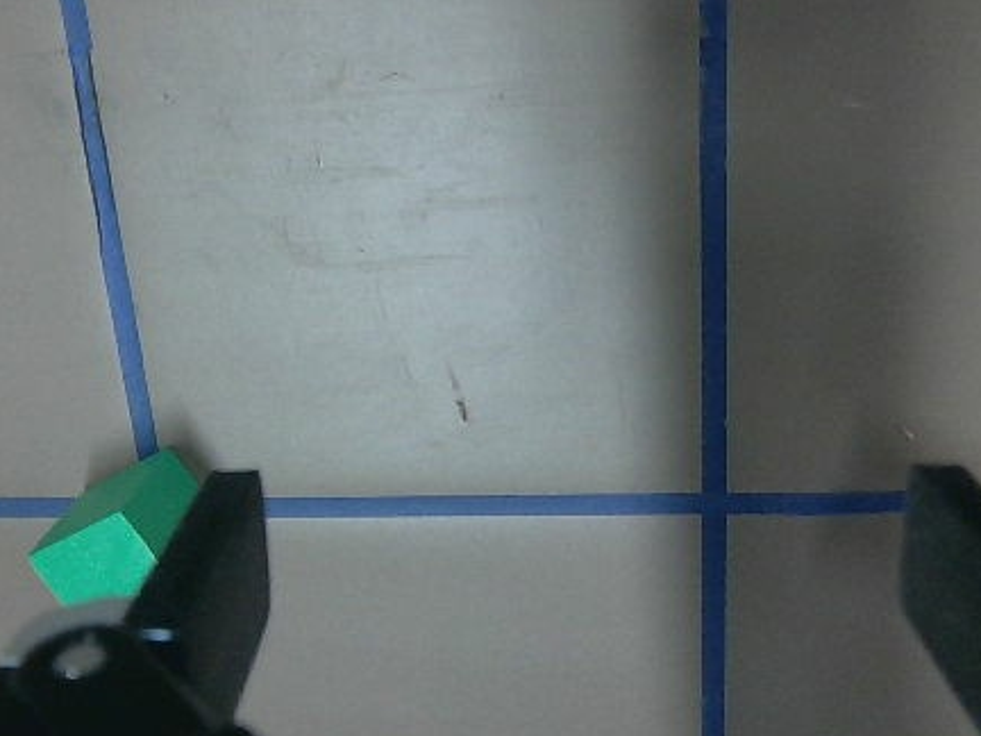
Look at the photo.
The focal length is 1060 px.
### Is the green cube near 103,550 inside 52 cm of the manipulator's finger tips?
Yes

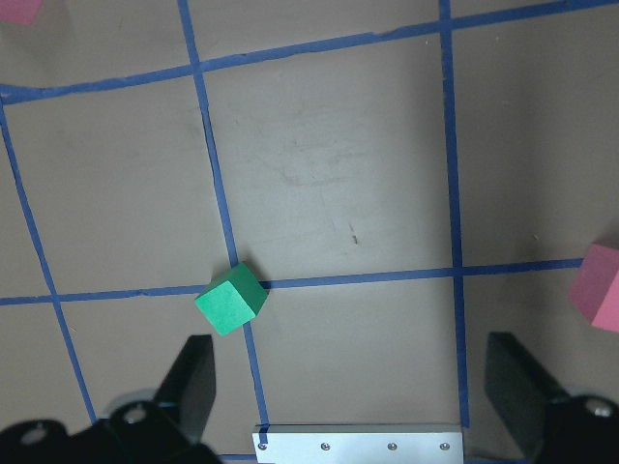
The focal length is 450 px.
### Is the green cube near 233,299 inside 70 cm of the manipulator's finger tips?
Yes

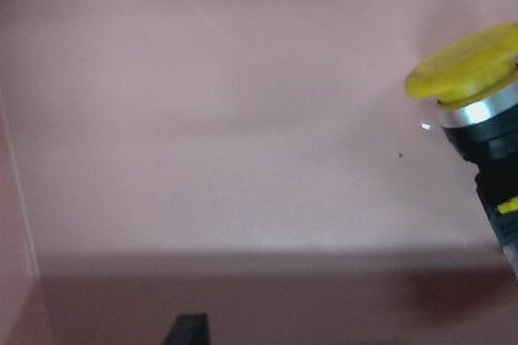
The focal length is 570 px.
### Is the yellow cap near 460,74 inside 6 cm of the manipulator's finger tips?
No

